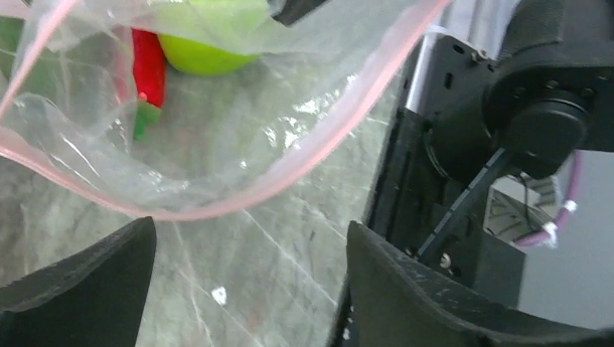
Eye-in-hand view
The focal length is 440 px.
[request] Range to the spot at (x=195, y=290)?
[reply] It's 247 millimeters away.
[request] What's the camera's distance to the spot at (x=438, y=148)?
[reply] It's 317 millimeters away.
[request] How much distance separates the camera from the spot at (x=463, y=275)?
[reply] Somewhere near 308 millimeters.
